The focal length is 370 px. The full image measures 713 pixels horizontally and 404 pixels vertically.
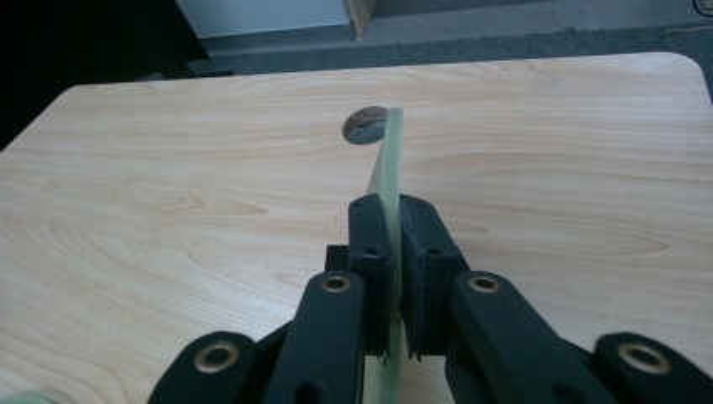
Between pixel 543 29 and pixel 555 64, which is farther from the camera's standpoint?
pixel 543 29

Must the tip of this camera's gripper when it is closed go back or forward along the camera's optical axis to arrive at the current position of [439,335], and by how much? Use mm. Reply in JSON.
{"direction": "back", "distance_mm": 32}

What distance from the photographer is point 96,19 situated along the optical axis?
1264 millimetres

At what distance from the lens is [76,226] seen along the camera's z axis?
14.61 inches

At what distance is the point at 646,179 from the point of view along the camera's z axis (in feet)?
0.771

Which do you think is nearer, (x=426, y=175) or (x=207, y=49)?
(x=426, y=175)

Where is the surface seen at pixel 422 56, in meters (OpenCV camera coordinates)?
(0.249, -0.538, 1.336)

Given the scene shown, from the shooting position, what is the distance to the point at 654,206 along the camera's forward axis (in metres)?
0.224

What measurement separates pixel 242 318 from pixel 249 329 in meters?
0.010

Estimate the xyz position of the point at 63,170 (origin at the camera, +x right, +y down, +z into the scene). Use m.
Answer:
(-0.357, -0.039, 0.442)

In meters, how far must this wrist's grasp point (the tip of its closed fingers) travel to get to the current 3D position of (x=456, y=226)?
0.154

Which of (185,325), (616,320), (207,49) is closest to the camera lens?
(616,320)

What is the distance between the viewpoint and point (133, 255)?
0.325m

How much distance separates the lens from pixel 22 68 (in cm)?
111.8

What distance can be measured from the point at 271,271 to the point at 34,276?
25.3 centimetres

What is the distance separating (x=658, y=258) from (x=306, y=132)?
285 mm

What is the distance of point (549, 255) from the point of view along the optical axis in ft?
0.738

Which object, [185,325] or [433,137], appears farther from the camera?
[433,137]

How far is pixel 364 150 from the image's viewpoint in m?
0.320

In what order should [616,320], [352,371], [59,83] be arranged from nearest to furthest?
1. [352,371]
2. [616,320]
3. [59,83]

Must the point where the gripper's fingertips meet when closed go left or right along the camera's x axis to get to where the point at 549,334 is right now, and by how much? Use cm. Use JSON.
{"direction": "right", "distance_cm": 2.2}

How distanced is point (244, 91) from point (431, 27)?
122.4cm

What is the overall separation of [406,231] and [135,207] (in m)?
0.358

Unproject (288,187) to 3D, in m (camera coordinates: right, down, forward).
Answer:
(-0.058, -0.013, 0.319)

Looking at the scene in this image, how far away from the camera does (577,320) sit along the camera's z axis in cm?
19.8

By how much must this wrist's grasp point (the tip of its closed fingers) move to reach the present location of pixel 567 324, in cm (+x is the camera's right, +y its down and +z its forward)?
(10.7, 5.8, 8.6)

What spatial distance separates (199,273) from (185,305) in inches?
1.04
